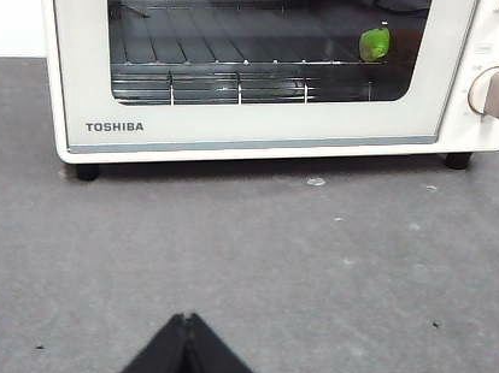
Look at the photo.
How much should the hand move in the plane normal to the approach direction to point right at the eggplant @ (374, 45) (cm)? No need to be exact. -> Right by 14 centimetres, up by 5 centimetres
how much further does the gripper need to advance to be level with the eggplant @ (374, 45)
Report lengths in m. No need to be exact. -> Roughly 0.31 metres
